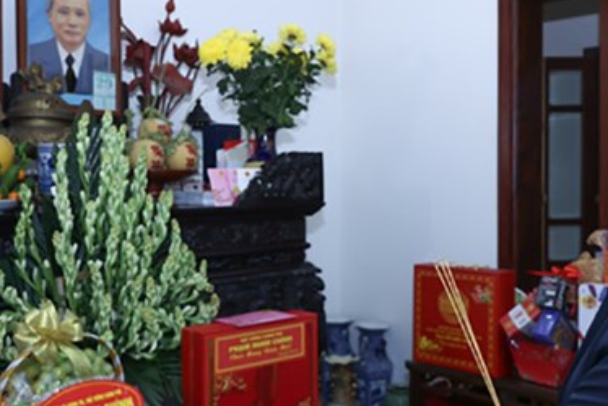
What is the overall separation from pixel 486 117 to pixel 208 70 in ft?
4.07

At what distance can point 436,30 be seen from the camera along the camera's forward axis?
3.57 metres

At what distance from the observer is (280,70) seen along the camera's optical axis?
273 cm

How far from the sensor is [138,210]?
190 centimetres

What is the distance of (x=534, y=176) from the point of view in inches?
132

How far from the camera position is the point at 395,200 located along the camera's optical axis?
148 inches

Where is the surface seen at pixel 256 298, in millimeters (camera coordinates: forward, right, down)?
(2565, -162, 323)

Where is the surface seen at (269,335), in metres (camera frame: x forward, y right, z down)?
(1.88, -0.09, 0.33)

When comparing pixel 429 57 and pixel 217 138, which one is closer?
pixel 217 138

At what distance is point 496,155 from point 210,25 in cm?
139

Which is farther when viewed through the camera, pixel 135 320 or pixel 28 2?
pixel 28 2

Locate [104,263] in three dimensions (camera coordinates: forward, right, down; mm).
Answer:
(1808, -471, 145)

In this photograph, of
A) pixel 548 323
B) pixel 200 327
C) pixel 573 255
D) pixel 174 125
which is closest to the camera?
pixel 200 327

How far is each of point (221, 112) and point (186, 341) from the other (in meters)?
1.86

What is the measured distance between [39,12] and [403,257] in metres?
1.96

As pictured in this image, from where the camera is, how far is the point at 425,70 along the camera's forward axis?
362 centimetres

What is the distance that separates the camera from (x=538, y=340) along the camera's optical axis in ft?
8.58

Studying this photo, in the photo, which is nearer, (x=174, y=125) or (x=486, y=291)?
(x=486, y=291)

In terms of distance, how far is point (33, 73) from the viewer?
7.83 ft

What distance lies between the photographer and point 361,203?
393 cm

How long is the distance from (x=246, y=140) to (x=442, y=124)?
1142 mm

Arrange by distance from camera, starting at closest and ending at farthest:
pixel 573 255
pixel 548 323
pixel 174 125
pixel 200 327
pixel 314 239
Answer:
pixel 200 327, pixel 548 323, pixel 174 125, pixel 314 239, pixel 573 255

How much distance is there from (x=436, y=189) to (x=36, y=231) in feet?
6.89
